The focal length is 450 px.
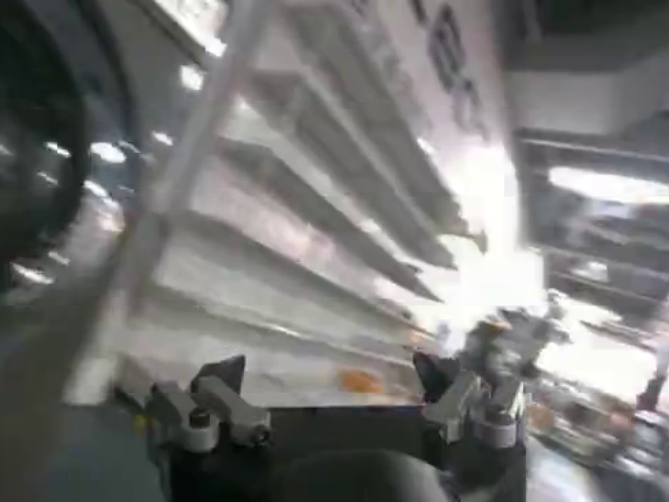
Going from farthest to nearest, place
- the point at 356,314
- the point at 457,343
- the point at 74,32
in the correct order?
the point at 457,343, the point at 356,314, the point at 74,32

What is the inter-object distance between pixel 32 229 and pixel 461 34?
12.409 ft

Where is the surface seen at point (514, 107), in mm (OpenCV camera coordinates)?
(2126, -1701, 5468)

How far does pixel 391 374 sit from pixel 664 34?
3854 millimetres

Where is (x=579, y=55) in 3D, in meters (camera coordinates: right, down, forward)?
(2.370, -1.890, 4.486)

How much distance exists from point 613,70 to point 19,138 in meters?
4.971

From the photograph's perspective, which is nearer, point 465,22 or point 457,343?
point 465,22

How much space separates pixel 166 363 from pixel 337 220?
3.664 ft

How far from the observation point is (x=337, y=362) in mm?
3395

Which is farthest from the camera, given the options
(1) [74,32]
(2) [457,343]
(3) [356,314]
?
(2) [457,343]

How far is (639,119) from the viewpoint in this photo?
200.83 inches

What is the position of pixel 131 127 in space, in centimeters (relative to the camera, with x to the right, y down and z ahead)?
(-31.5, -19.0, 68.5)

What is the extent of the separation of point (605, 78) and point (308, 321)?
3.798m

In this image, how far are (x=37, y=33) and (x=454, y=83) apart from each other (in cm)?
375.0

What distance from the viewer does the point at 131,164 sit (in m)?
0.702

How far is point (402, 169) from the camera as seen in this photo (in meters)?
3.192

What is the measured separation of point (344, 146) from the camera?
2228 millimetres

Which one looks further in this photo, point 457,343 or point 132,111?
point 457,343

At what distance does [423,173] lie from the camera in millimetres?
3196

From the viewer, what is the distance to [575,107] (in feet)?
16.705

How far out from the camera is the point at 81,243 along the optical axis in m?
0.672

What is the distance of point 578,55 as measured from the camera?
449.5cm

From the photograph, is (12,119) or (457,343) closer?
(12,119)
